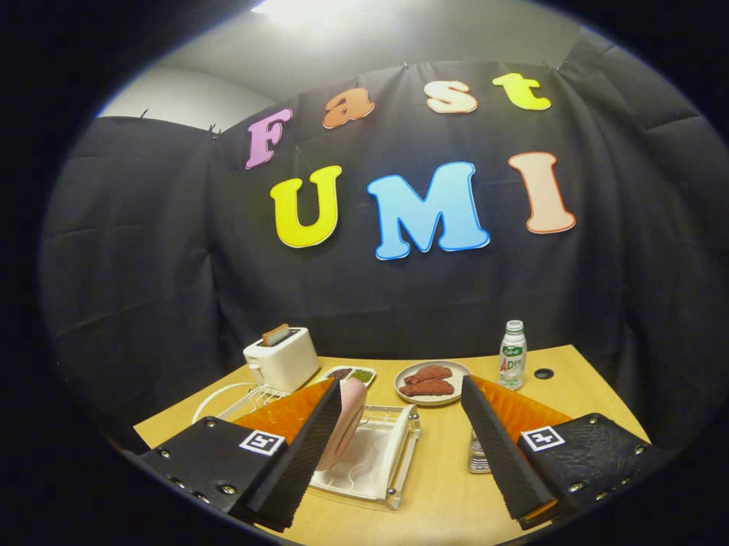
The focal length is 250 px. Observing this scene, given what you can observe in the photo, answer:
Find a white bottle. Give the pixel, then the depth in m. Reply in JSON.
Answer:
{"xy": [513, 354], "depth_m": 0.427}

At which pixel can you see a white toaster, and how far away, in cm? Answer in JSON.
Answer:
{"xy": [282, 357], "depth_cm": 60.4}

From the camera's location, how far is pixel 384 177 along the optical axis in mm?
732

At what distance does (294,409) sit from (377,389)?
53.2 cm

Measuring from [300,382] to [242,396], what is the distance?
0.189 meters

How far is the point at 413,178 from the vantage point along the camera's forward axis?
2.298 ft

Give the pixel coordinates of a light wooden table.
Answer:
(442, 497)

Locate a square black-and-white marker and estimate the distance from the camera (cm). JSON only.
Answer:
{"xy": [261, 441], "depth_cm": 6.5}

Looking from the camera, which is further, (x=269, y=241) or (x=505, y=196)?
(x=269, y=241)

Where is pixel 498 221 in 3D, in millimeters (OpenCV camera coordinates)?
(376, -177, 623)

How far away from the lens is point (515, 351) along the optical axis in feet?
1.396

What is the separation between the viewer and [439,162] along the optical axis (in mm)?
667

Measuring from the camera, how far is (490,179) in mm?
617

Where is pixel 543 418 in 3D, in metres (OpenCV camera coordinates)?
(0.074, 0.073, 0.068)

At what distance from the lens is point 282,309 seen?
3.022ft

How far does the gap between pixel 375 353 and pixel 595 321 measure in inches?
30.04

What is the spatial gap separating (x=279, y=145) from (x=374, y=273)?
2.425 feet

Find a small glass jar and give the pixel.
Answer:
[478,456]

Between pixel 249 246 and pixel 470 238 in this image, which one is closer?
pixel 470 238

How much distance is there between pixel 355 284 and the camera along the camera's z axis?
31.54 inches

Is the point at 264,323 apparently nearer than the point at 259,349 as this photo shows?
No

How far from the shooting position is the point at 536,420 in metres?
0.068

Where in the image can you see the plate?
(345, 422)
